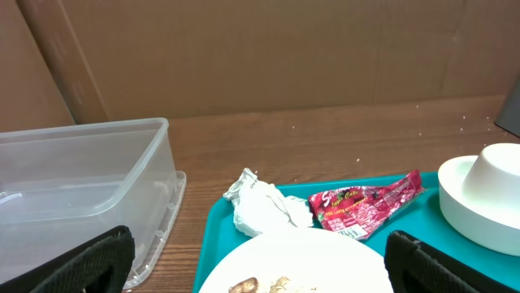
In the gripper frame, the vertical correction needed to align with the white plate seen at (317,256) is 0.135 m down.
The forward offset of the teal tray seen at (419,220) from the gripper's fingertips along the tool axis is 0.162 m.
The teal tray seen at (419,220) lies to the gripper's right.
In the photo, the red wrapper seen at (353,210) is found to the right of the gripper.
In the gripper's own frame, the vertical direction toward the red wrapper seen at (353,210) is down.
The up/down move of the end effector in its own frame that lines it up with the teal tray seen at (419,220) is 0.134 m down.
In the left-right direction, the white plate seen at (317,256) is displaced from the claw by 0.055 m right.
